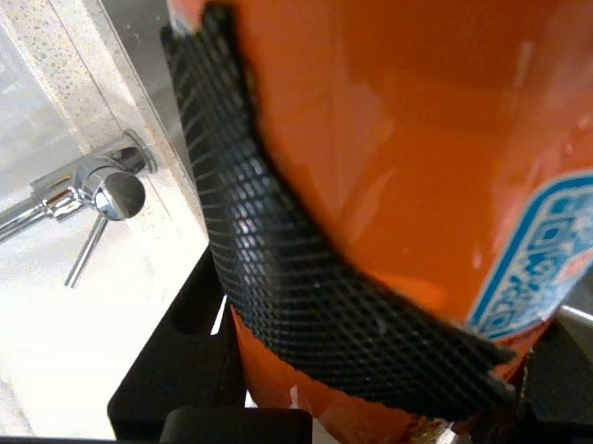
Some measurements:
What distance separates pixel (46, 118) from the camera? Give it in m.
0.439 meters
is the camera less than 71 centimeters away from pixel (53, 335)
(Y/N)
Y
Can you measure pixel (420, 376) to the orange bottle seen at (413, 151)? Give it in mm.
40 millimeters
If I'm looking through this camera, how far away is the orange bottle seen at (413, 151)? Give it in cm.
5.1 centimeters
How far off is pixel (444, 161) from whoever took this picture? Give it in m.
0.051 meters
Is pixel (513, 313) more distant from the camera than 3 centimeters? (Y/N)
Y
